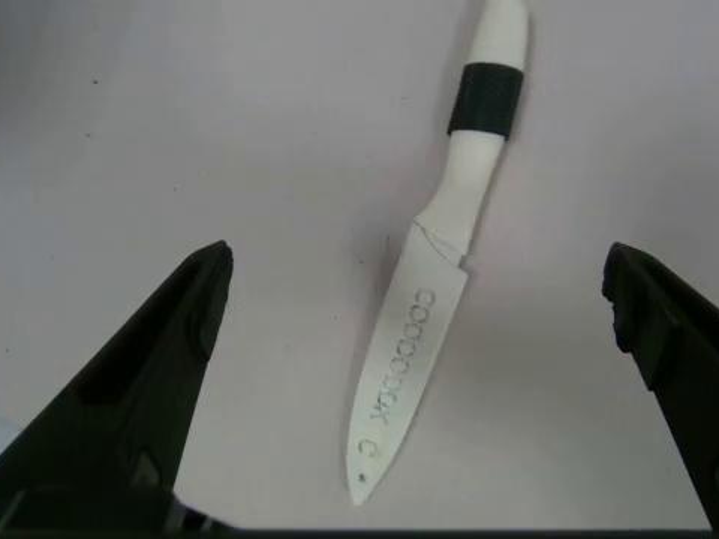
(1) Find the black-banded handle. Give the pixel, then the depth in millimetres.
Solution: 487,101, 159 millimeters
(2) The spot at 637,313 from the spot at 638,509, distance?
Solution: roughly 109 millimeters
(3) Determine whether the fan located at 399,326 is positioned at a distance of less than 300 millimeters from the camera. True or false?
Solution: no fan visible
(4) How far does the camera sit from the spot at 658,24?
Solution: roughly 156 millimeters
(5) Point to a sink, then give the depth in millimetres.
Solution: not in view
